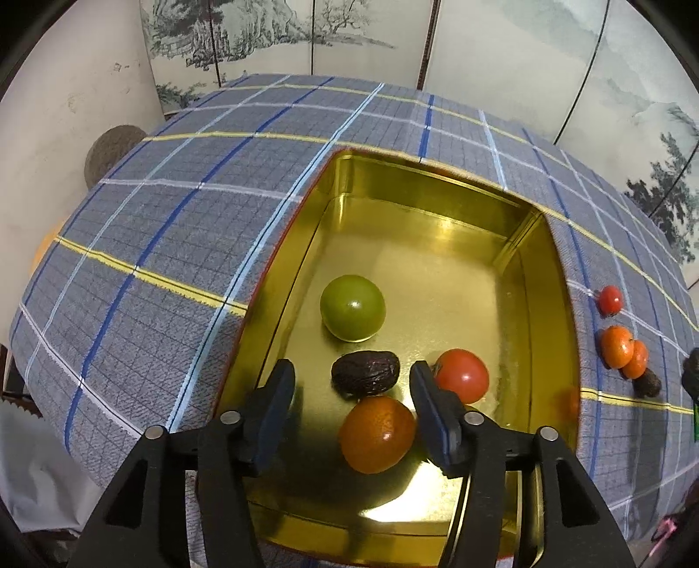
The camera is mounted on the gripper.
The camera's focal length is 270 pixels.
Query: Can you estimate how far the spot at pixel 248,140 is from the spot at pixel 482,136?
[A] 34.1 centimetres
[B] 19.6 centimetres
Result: A
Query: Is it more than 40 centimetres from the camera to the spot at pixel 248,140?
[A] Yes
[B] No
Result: B
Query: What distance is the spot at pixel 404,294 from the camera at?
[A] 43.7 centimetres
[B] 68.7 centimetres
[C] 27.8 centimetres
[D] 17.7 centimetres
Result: D
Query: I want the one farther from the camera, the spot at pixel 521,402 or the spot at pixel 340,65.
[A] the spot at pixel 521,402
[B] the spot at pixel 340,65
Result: B
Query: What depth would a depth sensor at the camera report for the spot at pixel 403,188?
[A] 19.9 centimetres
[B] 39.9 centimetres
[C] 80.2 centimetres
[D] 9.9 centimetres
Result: A
